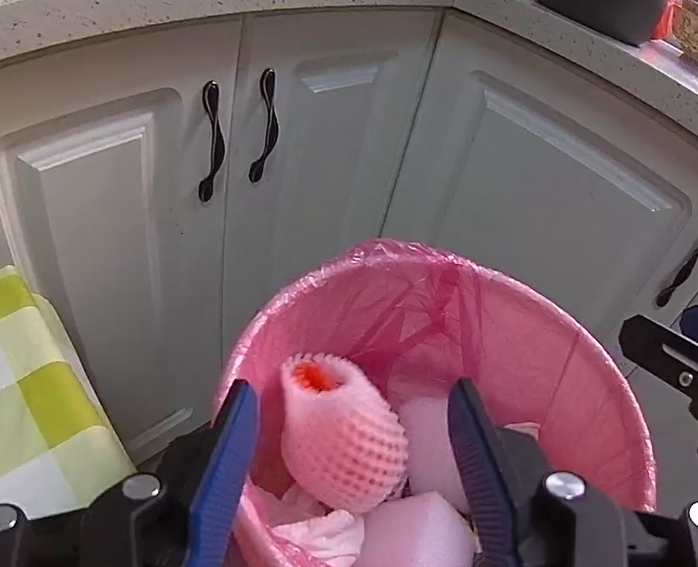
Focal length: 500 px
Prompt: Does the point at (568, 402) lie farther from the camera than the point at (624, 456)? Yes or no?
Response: yes

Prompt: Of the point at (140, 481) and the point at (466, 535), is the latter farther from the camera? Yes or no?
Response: yes

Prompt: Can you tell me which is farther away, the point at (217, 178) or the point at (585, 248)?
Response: the point at (585, 248)

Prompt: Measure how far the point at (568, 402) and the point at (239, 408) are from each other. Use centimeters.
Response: 26cm

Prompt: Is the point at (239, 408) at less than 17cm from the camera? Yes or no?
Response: yes

